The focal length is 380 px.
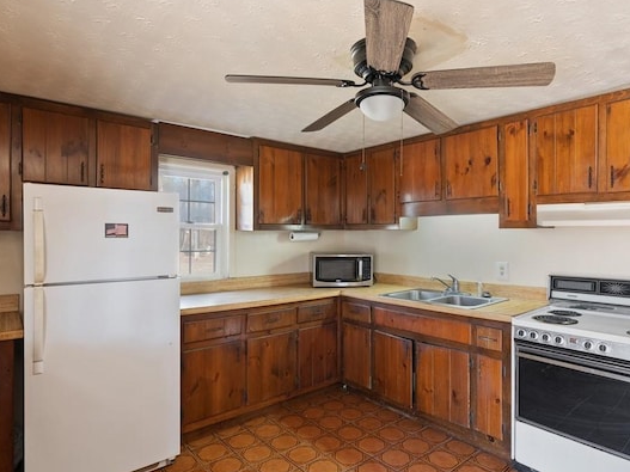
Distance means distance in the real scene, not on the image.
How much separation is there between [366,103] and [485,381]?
1952mm

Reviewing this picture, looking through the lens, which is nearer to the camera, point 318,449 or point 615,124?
point 615,124

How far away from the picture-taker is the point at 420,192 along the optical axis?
325 centimetres

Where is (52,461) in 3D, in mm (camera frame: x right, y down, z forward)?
(-1377, 1188, 2073)

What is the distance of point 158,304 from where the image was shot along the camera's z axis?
238cm

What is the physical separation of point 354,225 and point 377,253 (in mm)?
456

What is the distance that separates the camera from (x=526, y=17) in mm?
1452

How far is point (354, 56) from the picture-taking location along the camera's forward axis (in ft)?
5.24

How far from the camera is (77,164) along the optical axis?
8.55 ft

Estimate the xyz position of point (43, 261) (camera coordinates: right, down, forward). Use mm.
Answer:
(-1398, 130, 2052)

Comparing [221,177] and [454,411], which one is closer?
[454,411]

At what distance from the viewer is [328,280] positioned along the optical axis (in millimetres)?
3655

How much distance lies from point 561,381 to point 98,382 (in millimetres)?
2578

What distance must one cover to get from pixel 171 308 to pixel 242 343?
703 mm

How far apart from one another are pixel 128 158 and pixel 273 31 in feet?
5.49

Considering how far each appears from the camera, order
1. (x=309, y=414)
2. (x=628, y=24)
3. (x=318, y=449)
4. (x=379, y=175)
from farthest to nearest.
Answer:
(x=379, y=175), (x=309, y=414), (x=318, y=449), (x=628, y=24)

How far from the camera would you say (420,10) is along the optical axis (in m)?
1.42

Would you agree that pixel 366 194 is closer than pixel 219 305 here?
No

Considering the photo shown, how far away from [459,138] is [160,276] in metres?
2.38

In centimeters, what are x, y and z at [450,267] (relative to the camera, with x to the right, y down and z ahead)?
(122, 28, 336)

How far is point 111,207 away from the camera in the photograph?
7.35 feet

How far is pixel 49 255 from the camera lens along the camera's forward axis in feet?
6.80

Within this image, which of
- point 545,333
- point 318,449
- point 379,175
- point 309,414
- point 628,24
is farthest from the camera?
point 379,175
